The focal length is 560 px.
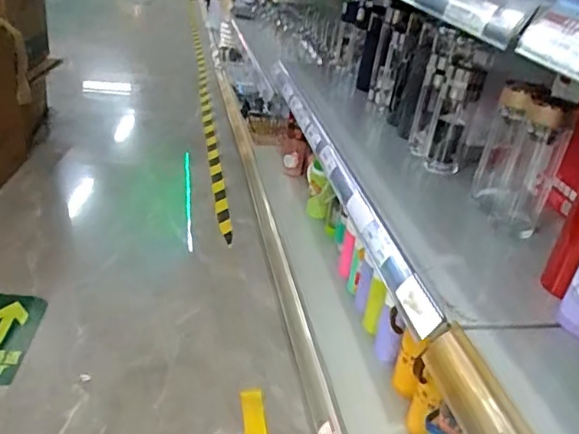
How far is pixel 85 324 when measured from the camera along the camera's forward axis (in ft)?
3.73

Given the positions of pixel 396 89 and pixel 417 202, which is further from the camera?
pixel 396 89

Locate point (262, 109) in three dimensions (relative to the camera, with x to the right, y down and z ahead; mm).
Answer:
(-98, -392, 2065)

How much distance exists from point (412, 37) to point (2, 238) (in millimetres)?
1128

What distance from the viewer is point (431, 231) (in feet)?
3.38

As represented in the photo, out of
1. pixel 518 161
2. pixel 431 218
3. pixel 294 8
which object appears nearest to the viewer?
pixel 518 161

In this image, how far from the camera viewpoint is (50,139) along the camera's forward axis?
1.93 meters

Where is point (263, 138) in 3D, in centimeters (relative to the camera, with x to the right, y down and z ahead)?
(-9.1, -27.2, 196.3)

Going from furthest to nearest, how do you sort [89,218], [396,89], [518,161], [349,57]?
[89,218] > [349,57] > [396,89] > [518,161]

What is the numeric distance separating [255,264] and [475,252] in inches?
25.99

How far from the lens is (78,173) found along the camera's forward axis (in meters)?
1.96

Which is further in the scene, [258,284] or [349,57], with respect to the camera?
[349,57]

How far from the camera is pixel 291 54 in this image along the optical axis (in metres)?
2.29

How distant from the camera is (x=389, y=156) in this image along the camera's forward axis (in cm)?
127.9

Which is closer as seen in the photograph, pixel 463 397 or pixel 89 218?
pixel 463 397

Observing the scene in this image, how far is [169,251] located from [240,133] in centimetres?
64.5

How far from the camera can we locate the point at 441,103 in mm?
1026

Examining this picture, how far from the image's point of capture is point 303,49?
6.667 feet

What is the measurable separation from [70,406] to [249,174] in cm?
85.2

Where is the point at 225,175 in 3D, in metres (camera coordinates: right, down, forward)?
(-0.222, -0.141, 1.939)

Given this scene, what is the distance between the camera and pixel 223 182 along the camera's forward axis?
1.91 m

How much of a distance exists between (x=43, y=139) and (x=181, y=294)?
0.94 metres

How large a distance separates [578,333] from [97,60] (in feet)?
7.96
